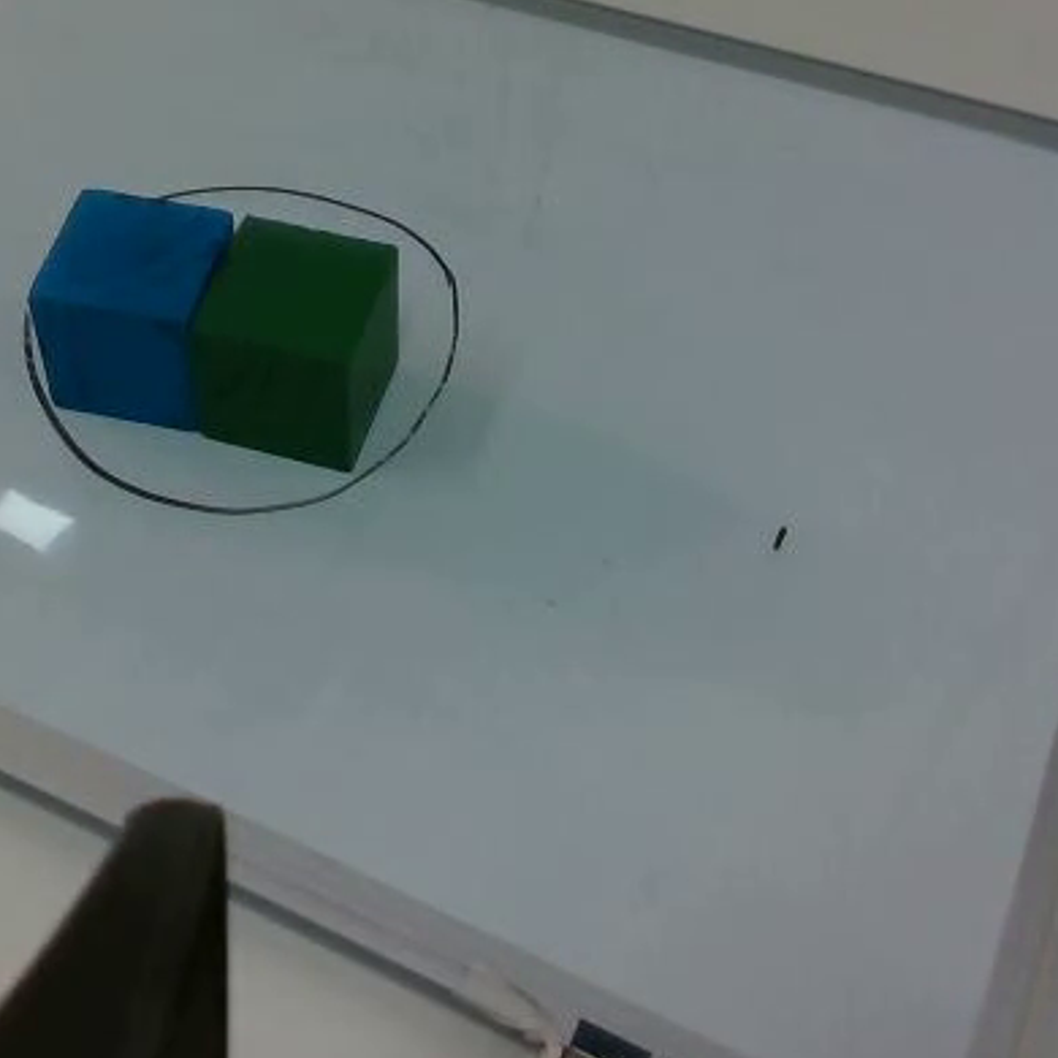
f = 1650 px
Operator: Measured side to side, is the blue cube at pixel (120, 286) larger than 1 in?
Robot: Yes
